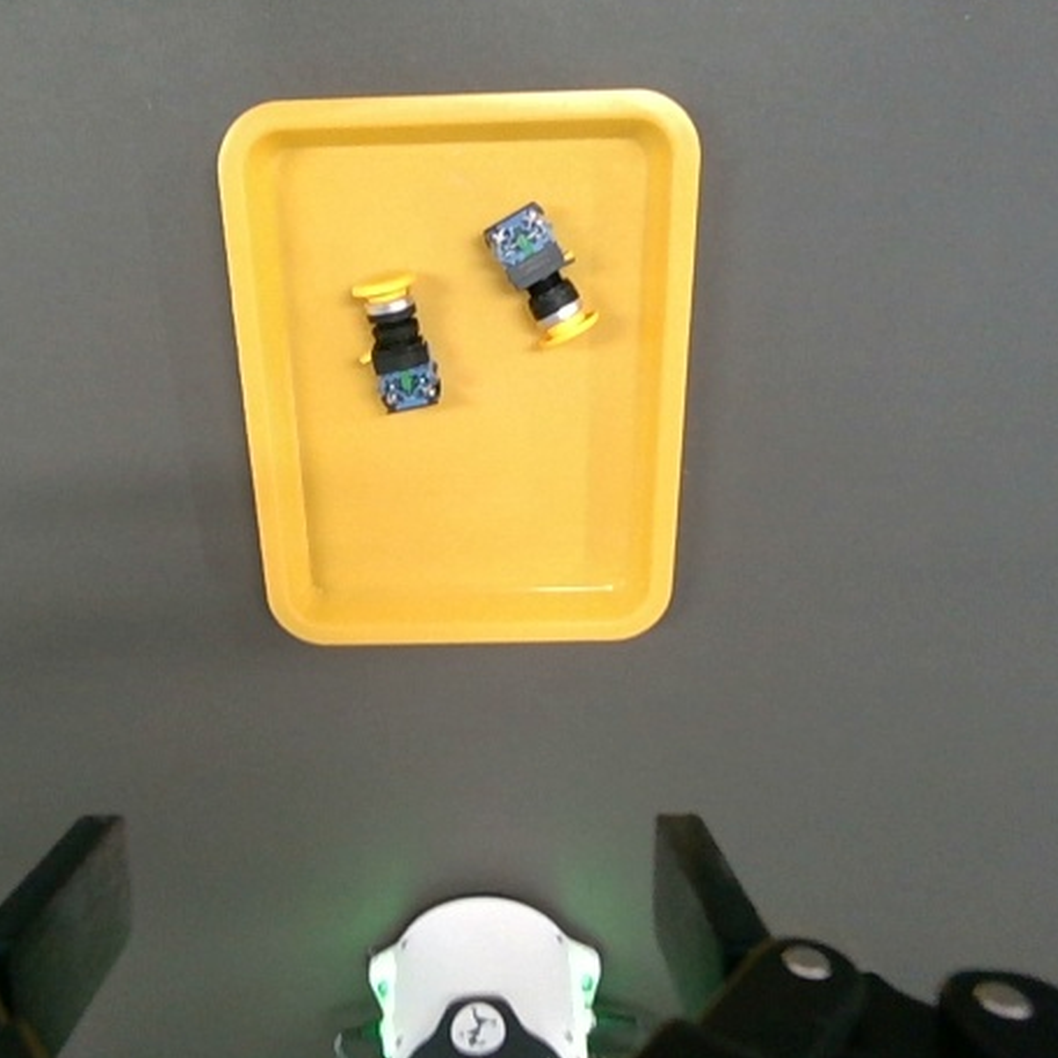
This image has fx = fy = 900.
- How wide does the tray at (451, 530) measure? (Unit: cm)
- 26.8cm
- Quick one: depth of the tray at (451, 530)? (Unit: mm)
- 607mm
